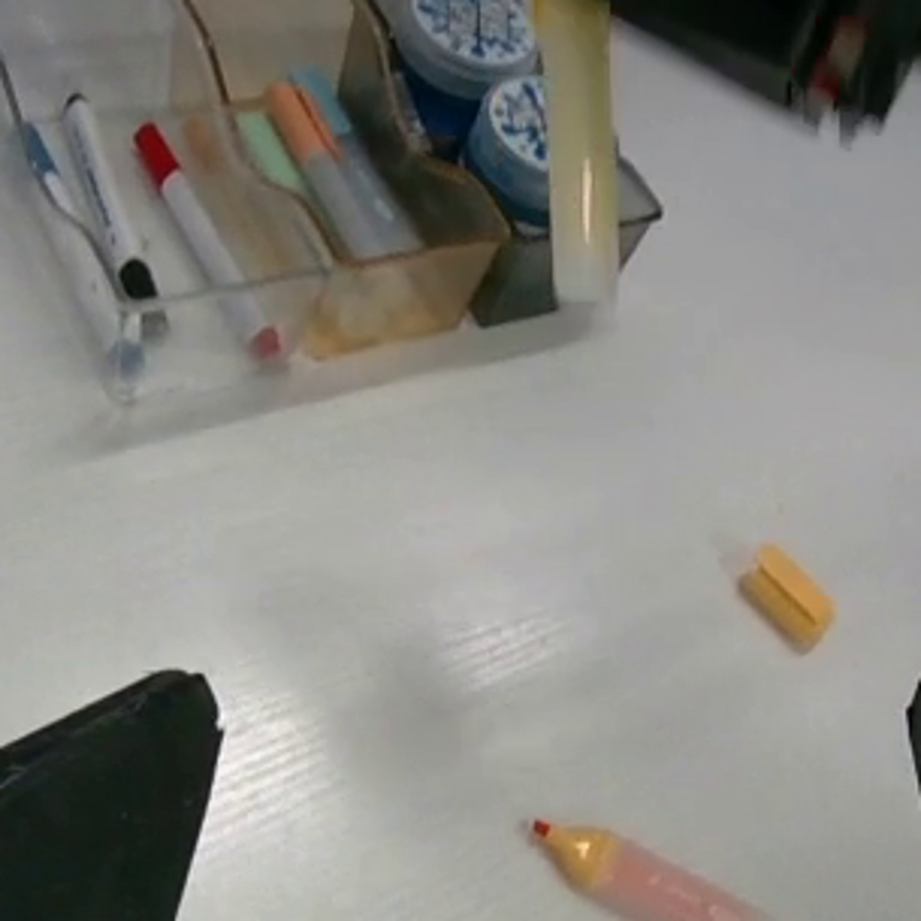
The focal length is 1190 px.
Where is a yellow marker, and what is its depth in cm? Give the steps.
Position in the image: (774, 584)
Endpoints: (755, 563), (823, 631)
Size in pixels = sqrt((823 - 755)^2 + (631 - 563)^2) = 96 px
Physical size ≈ 4.2 cm
Distance = focal length * physical size / size in pixels = 1190 * 4.2 / 96 = 52.1 cm
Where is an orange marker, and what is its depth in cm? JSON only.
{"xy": [662, 895], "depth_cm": 42.7}
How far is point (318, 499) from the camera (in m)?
0.462
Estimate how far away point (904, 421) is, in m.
0.622
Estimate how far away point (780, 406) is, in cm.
59.1
